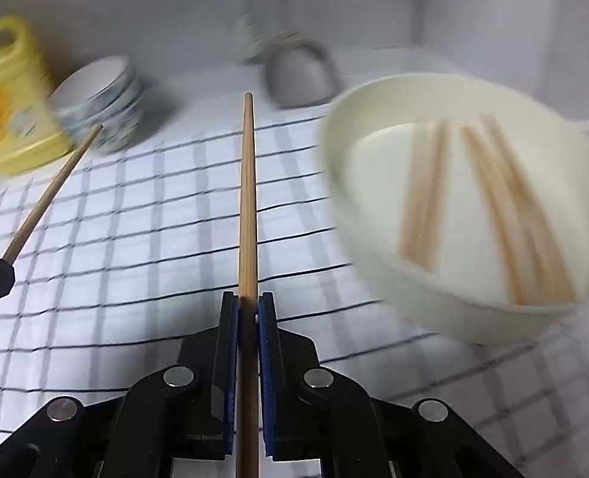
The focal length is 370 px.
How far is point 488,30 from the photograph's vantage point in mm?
356

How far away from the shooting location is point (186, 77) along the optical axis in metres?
0.47

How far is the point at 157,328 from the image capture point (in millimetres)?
263

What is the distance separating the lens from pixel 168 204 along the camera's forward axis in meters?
0.35

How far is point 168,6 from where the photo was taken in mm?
392

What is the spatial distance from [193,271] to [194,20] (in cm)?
34.5

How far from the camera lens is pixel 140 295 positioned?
28.4cm

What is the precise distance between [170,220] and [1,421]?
0.25m

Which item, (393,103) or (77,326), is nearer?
(77,326)

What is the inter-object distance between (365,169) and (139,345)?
248 millimetres

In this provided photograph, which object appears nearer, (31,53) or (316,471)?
(316,471)

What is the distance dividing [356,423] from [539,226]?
30.4 centimetres

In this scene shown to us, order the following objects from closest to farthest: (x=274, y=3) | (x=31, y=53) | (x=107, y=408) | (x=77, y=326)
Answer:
(x=107, y=408)
(x=77, y=326)
(x=31, y=53)
(x=274, y=3)

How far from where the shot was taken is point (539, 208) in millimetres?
294

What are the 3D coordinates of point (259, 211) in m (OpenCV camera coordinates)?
(-0.033, -0.026, 0.340)

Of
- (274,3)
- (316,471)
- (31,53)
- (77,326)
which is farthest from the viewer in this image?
(274,3)

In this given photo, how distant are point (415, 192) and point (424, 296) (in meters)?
0.14

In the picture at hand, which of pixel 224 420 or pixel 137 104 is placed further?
pixel 137 104

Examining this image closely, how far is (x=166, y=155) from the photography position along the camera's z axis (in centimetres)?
39.0

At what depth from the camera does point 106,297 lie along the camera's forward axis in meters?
0.28

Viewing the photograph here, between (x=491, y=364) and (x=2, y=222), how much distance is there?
0.52 metres

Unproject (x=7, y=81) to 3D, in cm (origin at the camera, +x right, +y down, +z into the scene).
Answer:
(-34.6, -19.3, 31.8)

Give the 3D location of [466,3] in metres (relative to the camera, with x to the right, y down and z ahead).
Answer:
(0.238, -0.298, 0.371)
